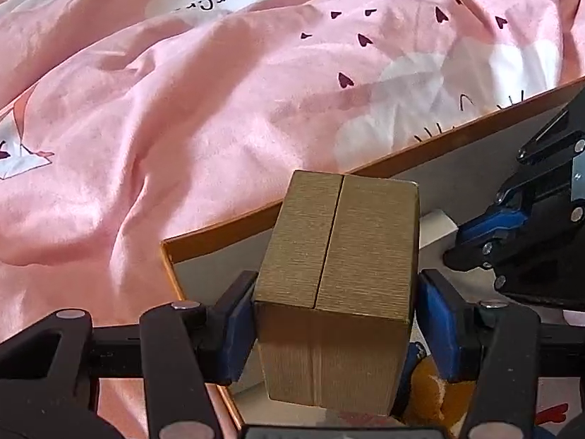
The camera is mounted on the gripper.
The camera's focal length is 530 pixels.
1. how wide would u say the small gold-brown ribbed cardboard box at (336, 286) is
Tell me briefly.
Best guess: 4.1 cm.
